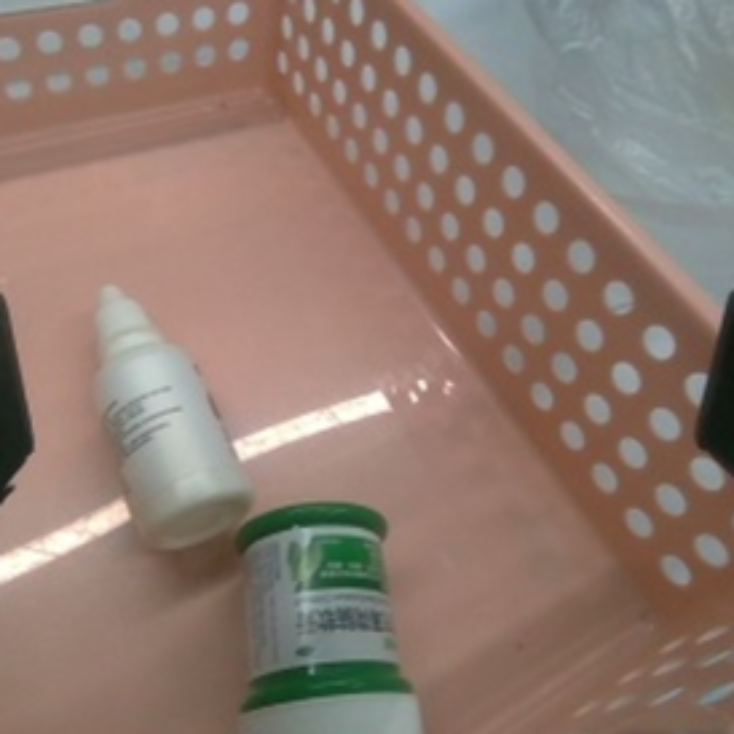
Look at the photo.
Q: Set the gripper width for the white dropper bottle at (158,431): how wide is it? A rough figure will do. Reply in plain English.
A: The estimated width of the white dropper bottle at (158,431) is 1 inch.
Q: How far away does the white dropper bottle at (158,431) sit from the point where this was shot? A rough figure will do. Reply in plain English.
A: The white dropper bottle at (158,431) has a depth from the camera of 7 inches.
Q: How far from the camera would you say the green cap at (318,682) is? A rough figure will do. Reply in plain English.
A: The z-distance from the camera to the green cap at (318,682) is 6 inches.
